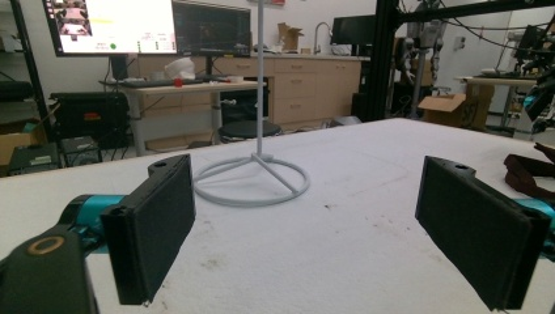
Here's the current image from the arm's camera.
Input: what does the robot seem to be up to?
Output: the open gripper is facing a stand on the table, perhaps to grab it or hang something on it, but it's not clear which.
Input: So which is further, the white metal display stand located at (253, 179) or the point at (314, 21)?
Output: the point at (314, 21)
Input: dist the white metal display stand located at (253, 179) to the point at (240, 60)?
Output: roughly 2.57 m
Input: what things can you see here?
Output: there's a metal stand with a ring base on a table, two gripper jaws, some monitors, a stool, drawers and cardboard boxes.
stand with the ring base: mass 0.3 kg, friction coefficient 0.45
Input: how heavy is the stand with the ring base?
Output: the stand has a mass of 0.3 kg.
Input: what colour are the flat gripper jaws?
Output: black
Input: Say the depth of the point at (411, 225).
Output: roughly 0.25 m
